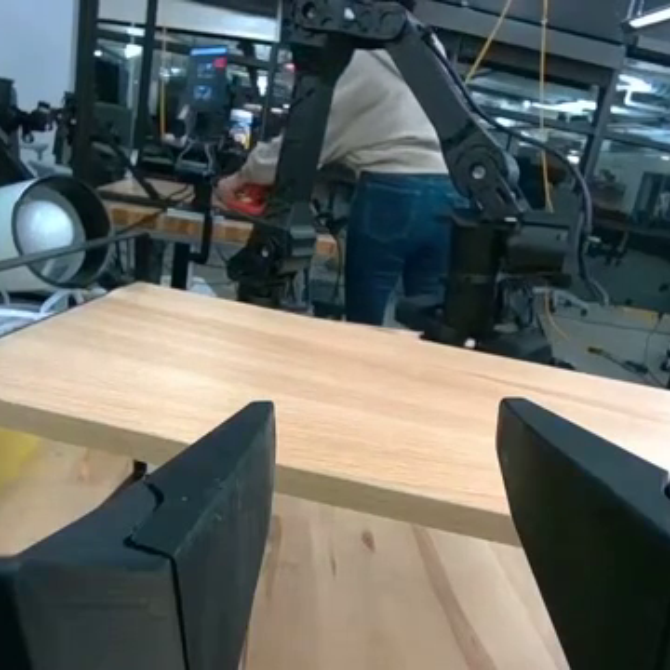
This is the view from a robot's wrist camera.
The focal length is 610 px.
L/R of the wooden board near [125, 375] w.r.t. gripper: left
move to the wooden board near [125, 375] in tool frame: 10.6 cm to the left, 5.6 cm down, 15.0 cm forward
